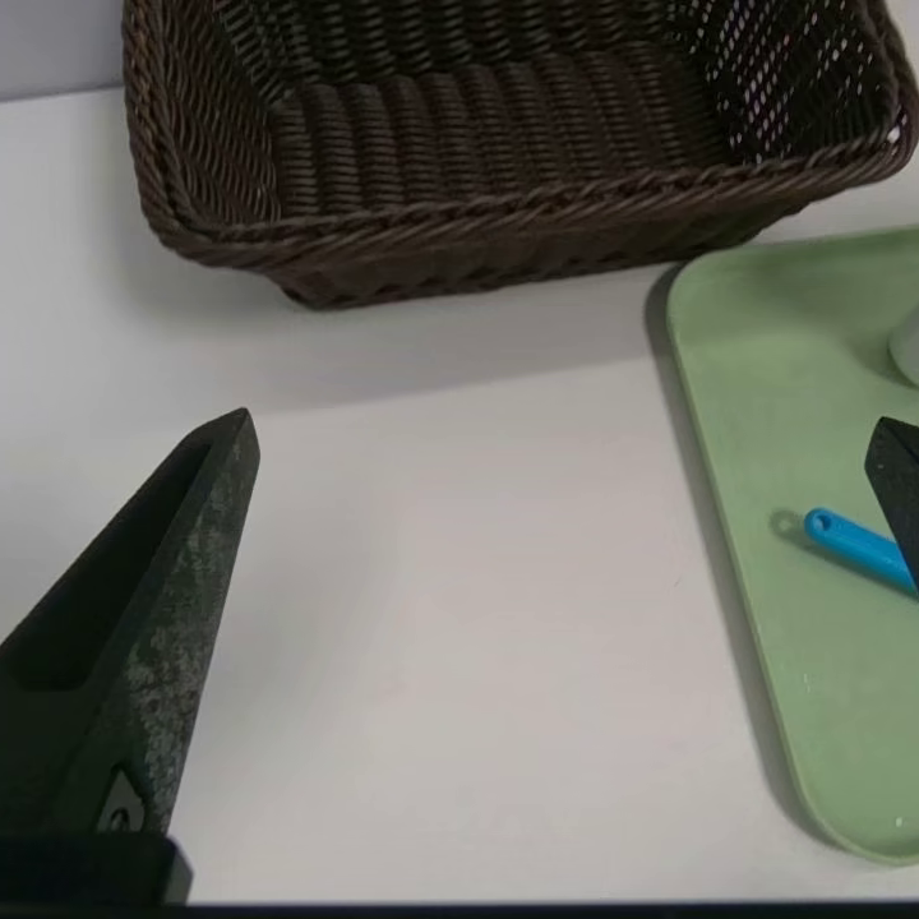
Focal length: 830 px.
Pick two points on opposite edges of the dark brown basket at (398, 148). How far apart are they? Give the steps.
True span ≈ 29.1 cm
Edge pixels: (133, 153), (910, 153)
Span in pixels = 910 - 133 = 777 px
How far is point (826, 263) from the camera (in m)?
0.40
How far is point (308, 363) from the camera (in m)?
0.39
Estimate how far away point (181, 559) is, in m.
0.09
